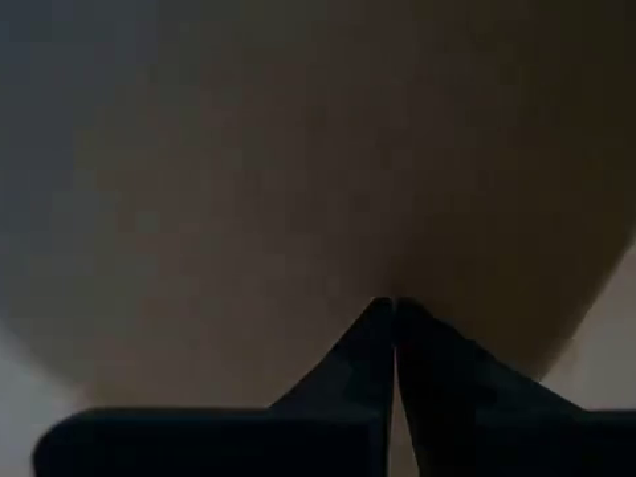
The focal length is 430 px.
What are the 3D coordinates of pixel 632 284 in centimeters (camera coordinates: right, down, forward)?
(23.2, 3.4, 29.6)

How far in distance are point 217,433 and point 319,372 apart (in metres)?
0.034

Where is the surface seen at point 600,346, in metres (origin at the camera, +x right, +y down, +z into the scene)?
(0.183, 0.070, 0.262)

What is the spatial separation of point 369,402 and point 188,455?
0.094ft

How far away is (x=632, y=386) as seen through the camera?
24.1cm

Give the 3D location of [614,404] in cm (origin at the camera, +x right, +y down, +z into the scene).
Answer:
(17.3, 9.7, 23.5)

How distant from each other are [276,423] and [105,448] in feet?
0.047

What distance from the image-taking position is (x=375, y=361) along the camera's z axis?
0.070 m

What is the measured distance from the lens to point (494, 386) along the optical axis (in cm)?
6.1

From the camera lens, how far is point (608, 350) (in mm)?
260

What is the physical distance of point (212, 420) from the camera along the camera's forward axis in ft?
0.113

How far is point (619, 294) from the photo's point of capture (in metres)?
0.290

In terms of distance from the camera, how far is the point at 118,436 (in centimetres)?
3.5

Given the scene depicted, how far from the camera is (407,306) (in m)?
0.097

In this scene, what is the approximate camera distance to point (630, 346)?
0.853 ft
